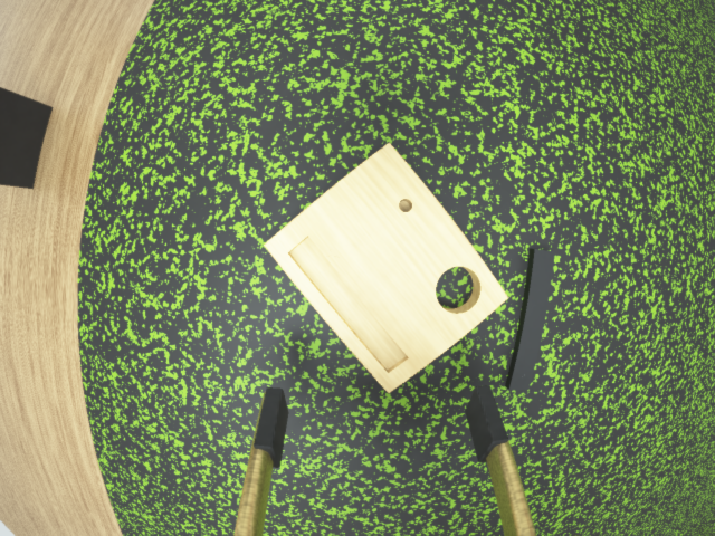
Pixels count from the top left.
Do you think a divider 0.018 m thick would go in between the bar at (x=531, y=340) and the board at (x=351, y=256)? no
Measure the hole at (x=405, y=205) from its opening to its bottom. 0.006 m
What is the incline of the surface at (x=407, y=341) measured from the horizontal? 0 deg
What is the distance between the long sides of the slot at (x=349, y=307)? 0.010 m
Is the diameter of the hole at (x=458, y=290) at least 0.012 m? yes
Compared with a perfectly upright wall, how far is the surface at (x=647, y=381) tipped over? 90 deg
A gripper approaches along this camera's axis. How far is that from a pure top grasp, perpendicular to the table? 5 deg
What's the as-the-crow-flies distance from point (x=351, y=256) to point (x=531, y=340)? 0.084 m
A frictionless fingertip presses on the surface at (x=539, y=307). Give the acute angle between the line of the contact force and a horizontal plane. 90 deg
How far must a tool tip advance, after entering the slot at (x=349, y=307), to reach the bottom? 0.004 m
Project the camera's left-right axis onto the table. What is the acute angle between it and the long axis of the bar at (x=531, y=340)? 84 deg
